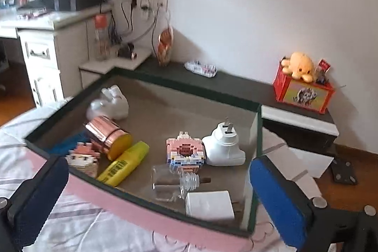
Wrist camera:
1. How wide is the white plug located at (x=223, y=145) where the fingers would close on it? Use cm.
It measures about 4.6 cm.
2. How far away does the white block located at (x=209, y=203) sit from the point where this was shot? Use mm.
Looks like 214 mm.
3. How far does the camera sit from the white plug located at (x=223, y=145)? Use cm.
The white plug located at (x=223, y=145) sits about 26.7 cm away.
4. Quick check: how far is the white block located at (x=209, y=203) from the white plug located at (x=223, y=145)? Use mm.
About 81 mm apart.
